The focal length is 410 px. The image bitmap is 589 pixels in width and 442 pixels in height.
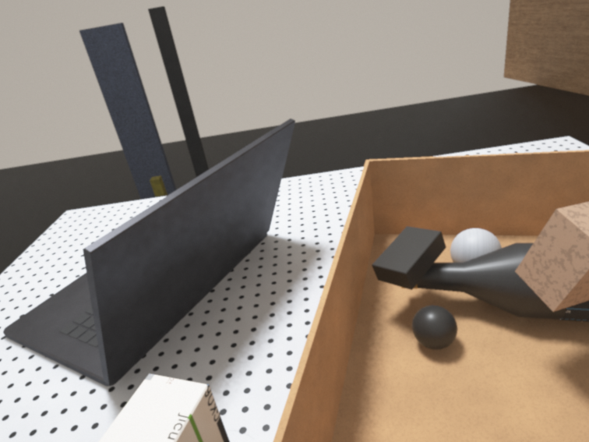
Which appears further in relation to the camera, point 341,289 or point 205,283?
point 205,283

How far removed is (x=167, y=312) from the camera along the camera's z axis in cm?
47.4

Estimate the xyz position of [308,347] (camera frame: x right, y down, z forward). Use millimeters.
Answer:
(9, 87, 285)

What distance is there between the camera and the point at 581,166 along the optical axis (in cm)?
49.6

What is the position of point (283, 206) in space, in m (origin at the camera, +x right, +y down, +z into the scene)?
(-0.021, -0.025, 0.753)

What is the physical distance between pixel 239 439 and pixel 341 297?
6.06 inches

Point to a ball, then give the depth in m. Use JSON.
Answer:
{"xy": [434, 327], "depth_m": 0.392}

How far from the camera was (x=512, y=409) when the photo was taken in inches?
13.67

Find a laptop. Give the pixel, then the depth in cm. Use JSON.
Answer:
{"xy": [159, 265], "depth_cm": 40.6}

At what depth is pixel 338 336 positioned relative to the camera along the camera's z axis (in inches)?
14.65

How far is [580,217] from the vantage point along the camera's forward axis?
0.307 m

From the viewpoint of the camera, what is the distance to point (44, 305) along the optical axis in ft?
1.880

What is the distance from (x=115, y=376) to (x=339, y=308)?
25.3cm

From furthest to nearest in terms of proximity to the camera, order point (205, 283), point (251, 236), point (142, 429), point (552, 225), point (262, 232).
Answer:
point (262, 232) → point (251, 236) → point (205, 283) → point (552, 225) → point (142, 429)

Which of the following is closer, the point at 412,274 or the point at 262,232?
the point at 412,274

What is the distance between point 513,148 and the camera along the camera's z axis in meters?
0.822

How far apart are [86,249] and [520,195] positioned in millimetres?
502

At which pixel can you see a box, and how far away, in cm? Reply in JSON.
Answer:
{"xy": [409, 256], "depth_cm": 42.5}

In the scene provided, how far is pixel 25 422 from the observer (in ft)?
1.366

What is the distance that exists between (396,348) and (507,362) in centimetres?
10.1
